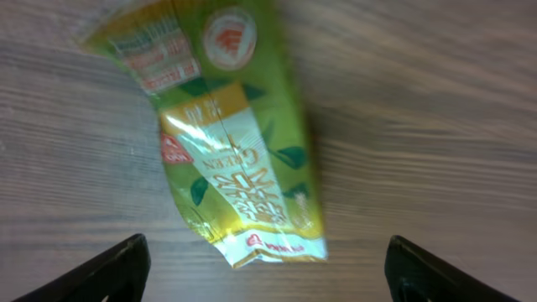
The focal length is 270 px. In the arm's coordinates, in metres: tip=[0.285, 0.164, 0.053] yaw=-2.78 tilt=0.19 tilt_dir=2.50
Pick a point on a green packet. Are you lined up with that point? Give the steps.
Green packet: at (198, 49)
Going straight down, the gripper lands at: (254, 152)
Offset right in the image ≈ -0.021 m
Offset up in the image ≈ 0.056 m
Image right, in the arm's axes = (cos(yaw), sin(yaw)) = (cos(-2.78), sin(-2.78)) = (-0.935, -0.354)
Image up, in the arm's axes = (-sin(yaw), cos(yaw)) = (0.354, -0.935)
Move = offset right × image right + offset up × image up = -0.021 × (-0.935, -0.354) + 0.056 × (0.354, -0.935) = (0.039, -0.045) m
New position = tip + move = (0.285, 0.164) + (0.039, -0.045) = (0.324, 0.119) m
Distance to move = √(0.039² + (-0.045)²) = 0.060 m
Lined up (within 0.02 m)? 0.060 ≥ 0.02, so no
